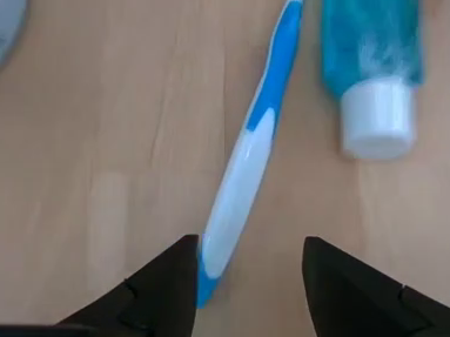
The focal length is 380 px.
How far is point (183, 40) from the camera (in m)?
0.149
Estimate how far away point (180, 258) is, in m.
0.087
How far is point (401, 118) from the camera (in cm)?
12.3
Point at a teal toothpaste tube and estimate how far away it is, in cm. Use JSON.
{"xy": [375, 41], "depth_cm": 12.9}
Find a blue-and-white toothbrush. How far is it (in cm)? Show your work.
Location: (246, 147)
Edges: (240, 133), (273, 145)
Apparent size = √((273 - 240)² + (145 - 133)²) = 35 px
Physical size ≈ 1.2 cm
Depth = focal length × physical size / apparent size = 380 × 1.2 / 35 = 13.0 cm
